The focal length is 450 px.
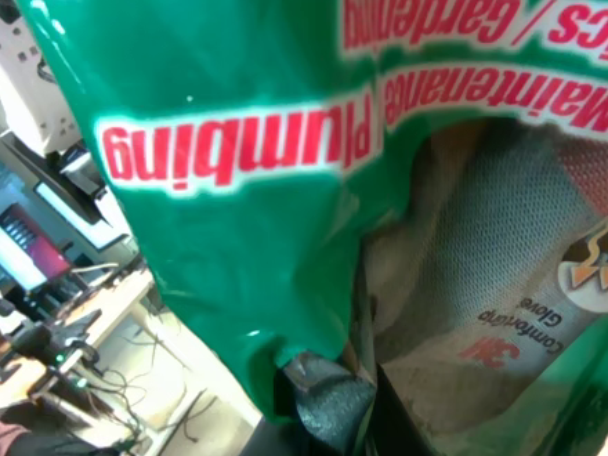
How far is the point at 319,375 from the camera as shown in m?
0.072

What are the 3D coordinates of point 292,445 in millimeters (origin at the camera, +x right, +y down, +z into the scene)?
(-1, 30, 63)

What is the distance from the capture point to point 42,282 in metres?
2.004

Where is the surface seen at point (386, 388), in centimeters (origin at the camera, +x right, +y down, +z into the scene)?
(1.4, 2.8, 7.7)

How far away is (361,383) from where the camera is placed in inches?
2.87

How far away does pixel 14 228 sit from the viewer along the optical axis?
6.481 ft

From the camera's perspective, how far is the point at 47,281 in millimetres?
2014

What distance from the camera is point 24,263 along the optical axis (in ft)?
6.516

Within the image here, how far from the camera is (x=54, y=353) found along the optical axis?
1.255 metres

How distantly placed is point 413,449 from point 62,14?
66 mm

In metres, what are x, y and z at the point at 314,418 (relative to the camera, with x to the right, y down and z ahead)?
(0.002, 0.030, 0.072)

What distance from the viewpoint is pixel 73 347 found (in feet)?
4.217

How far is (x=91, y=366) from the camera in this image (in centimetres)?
129.2
